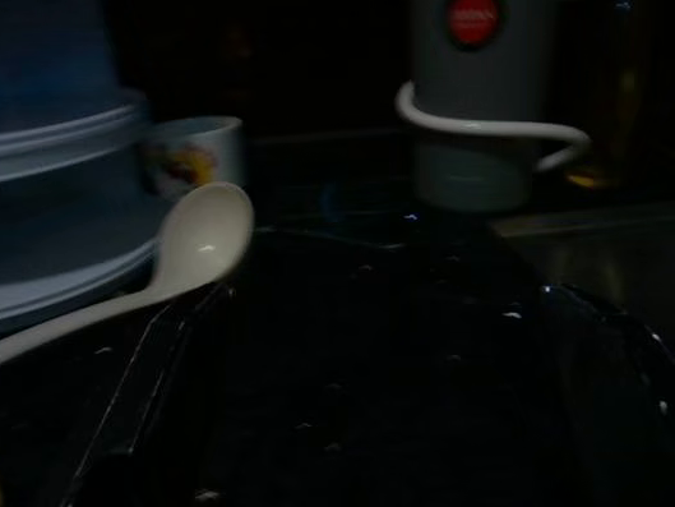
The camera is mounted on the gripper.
**Is it the point at (152, 161) or the point at (578, 431) that's farther from the camera? Use a full sentence.**
Of the point at (152, 161) and the point at (578, 431), the one with the larger depth is the point at (152, 161).

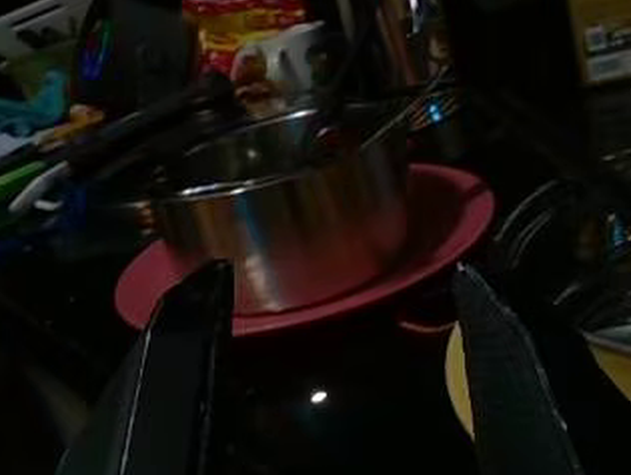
**Is it the point at (185, 249) or the point at (401, 83) that's farther from the camera? Use a full sentence.**
Of the point at (185, 249) and the point at (401, 83), the one with the larger depth is the point at (401, 83).

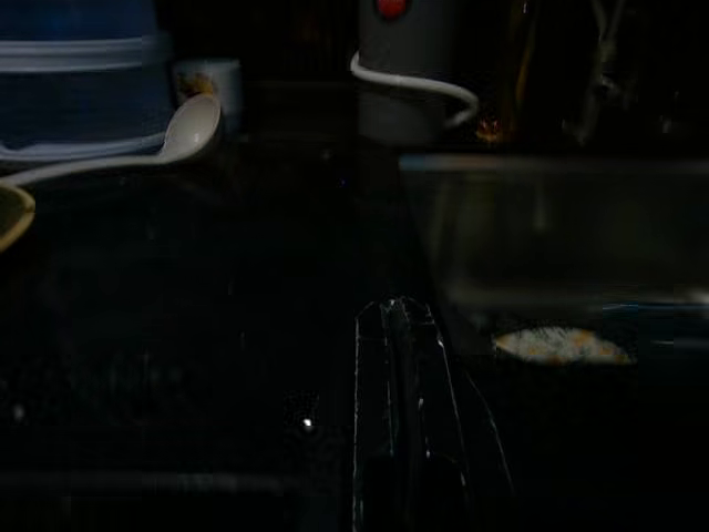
**Is it the point at (63, 244) or the point at (20, 185) that's farther from the camera? Use a full sentence.**
Of the point at (63, 244) and the point at (20, 185), the one with the larger depth is the point at (20, 185).

